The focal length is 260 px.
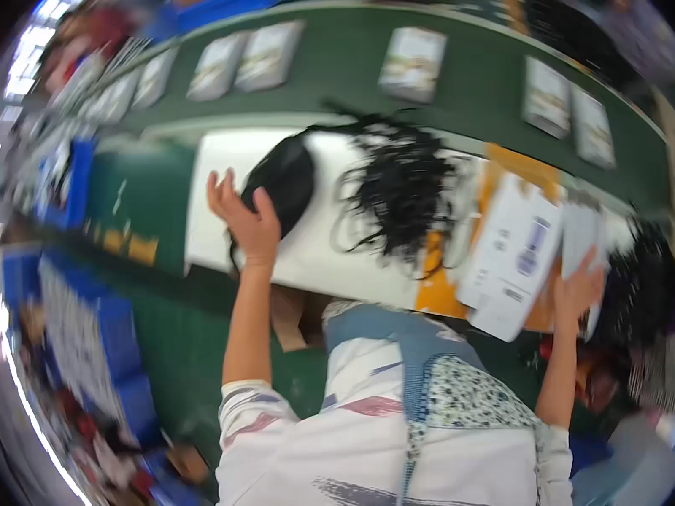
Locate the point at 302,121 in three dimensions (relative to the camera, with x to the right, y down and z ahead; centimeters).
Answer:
(-8.2, -30.2, 53.8)

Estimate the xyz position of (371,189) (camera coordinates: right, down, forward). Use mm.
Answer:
(69, -132, 525)

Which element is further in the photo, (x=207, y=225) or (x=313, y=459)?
(x=207, y=225)

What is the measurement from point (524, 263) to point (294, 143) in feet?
1.710

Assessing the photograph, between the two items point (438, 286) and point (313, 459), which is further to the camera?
point (438, 286)

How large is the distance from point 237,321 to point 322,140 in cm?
41.4

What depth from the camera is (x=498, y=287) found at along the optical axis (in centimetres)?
40.5

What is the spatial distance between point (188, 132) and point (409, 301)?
0.780 meters

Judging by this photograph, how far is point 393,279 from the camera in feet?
1.746

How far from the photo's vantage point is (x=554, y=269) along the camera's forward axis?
1.225ft

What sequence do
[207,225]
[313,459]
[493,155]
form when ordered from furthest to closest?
[207,225] > [493,155] > [313,459]

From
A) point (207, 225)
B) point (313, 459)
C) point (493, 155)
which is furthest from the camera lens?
point (207, 225)

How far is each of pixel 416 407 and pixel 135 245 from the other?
980mm

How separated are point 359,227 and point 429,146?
23.6 centimetres

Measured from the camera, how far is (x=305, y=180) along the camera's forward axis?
537 mm

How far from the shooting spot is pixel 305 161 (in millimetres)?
530

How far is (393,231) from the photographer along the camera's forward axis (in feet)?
1.711

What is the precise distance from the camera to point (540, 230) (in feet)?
1.234

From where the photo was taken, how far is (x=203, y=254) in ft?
2.083

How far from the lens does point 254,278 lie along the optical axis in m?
0.358

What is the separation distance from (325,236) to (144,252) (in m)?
0.660

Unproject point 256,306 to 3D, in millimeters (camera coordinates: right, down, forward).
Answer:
(-118, 76, 361)
